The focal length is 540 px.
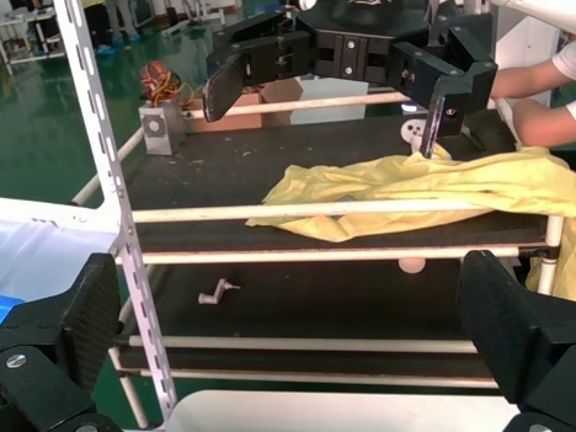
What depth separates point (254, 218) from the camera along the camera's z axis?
126.1 centimetres

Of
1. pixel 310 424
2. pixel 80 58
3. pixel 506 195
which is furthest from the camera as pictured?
pixel 506 195

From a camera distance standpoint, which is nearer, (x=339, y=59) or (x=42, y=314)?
(x=42, y=314)

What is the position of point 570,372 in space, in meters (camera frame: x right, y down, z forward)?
(0.053, 0.029, 0.102)

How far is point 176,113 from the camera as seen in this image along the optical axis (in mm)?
1662

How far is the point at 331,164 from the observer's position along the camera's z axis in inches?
58.76

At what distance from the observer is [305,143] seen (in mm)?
1632

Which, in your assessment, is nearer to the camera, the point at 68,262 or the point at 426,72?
the point at 426,72

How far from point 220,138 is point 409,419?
43.37 inches

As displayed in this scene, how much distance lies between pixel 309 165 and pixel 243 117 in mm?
400

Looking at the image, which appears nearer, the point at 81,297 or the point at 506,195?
the point at 81,297

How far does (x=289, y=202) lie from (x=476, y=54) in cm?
97.6

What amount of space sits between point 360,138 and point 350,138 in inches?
1.15

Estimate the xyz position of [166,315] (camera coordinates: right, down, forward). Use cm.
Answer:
(-40.1, 32.9, 173.3)

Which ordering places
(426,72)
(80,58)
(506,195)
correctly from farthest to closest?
1. (506,195)
2. (80,58)
3. (426,72)

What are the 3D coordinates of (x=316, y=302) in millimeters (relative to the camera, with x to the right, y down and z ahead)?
(95, 293, 1814)

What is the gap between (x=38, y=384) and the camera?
9.5 cm

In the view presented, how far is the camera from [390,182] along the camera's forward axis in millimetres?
1336

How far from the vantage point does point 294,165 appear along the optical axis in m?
1.483

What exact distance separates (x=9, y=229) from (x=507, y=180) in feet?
3.518

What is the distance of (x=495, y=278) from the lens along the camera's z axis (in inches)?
5.54

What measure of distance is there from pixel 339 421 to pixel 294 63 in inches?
25.82

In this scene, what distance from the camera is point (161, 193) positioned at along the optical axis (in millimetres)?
1426
